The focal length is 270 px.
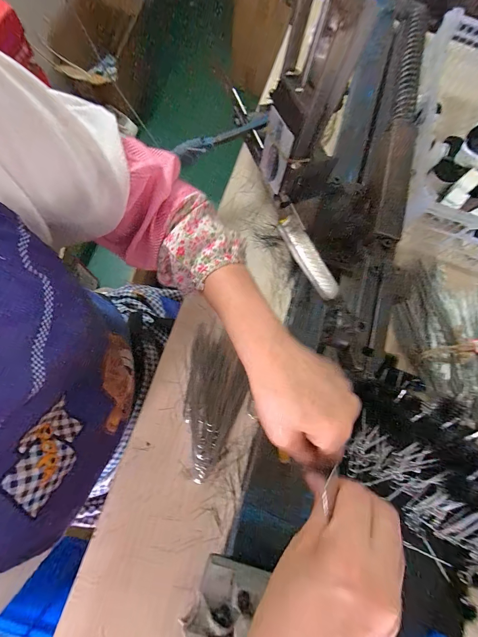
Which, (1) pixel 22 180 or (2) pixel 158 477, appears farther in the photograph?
(2) pixel 158 477

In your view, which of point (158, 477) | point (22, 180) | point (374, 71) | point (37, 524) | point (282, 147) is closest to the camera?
point (22, 180)

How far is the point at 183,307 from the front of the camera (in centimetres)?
40.9

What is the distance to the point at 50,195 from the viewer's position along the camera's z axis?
19.1 centimetres

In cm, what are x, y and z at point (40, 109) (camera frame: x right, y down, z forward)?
(-12.6, -13.3, 17.2)

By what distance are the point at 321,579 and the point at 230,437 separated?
23.1 cm

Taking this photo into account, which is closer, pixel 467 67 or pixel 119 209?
pixel 119 209

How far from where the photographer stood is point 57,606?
406 mm

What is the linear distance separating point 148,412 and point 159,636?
24.4 cm

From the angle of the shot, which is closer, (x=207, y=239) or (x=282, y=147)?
(x=207, y=239)

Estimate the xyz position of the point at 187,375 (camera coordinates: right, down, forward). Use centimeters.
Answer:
(-7.4, 8.2, 38.4)

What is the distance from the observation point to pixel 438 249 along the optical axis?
43.5 centimetres

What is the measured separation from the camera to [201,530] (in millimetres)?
343

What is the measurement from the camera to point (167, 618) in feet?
1.032

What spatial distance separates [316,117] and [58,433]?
17.24 inches

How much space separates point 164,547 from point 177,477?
0.079 meters

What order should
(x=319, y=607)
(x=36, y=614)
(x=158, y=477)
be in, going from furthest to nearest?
1. (x=36, y=614)
2. (x=158, y=477)
3. (x=319, y=607)

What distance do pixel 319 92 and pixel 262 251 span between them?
0.681ft

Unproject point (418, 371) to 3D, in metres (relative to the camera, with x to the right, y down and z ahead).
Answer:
(0.263, 0.077, 0.396)

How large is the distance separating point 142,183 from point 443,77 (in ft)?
2.134

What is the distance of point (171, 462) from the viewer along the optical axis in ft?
1.182

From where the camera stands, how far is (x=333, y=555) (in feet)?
0.513

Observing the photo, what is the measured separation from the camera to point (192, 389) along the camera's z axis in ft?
1.245
